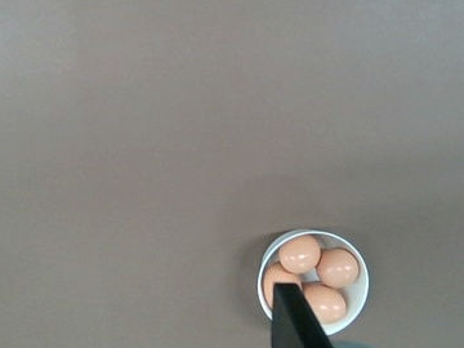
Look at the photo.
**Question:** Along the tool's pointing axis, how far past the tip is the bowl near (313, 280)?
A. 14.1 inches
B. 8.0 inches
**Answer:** A. 14.1 inches

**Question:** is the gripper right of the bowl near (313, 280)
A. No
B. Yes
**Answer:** A. No

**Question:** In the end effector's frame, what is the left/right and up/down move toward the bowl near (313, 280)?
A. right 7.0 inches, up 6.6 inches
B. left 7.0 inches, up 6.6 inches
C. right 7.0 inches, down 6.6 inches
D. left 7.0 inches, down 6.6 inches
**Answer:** C. right 7.0 inches, down 6.6 inches

